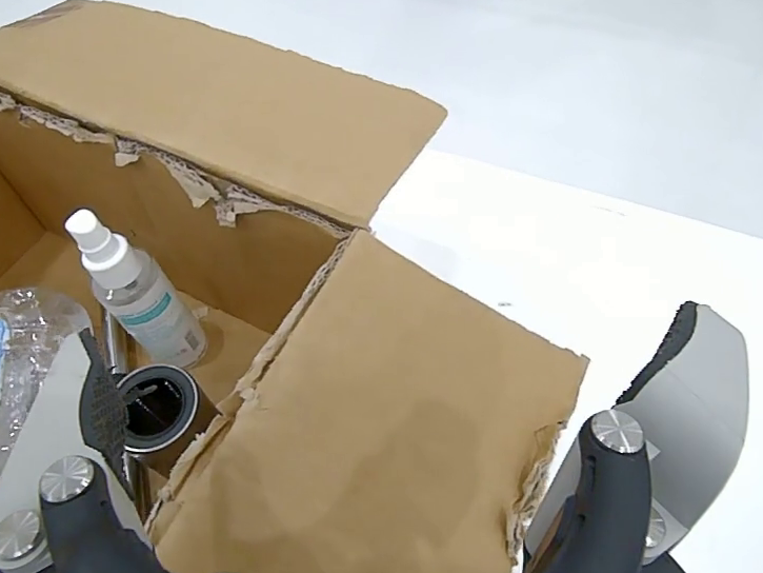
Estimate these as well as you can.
Along the camera's viewing axis, the small spray bottle at x=135, y=295 is 299 mm out.
From the image, the width of the small spray bottle at x=135, y=295 is estimated at 39 mm.
